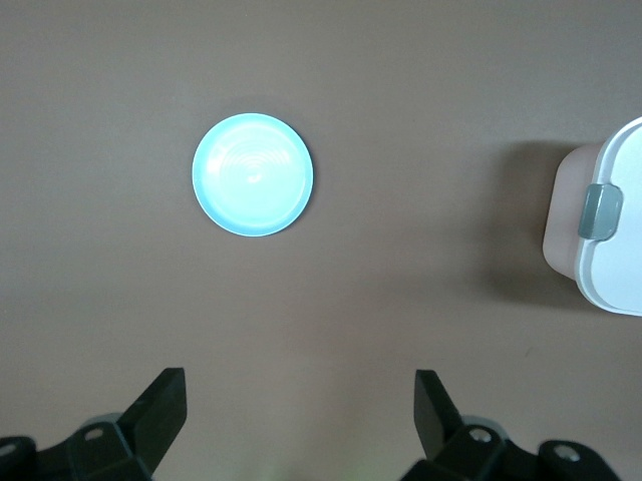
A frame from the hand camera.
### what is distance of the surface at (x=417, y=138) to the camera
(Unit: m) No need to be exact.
Approximately 0.59 metres

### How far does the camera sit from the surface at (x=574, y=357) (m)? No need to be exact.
Approximately 0.64 metres

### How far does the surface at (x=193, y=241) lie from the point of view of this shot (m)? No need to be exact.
Approximately 0.63 metres

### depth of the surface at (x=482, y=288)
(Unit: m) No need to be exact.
Approximately 0.63 metres

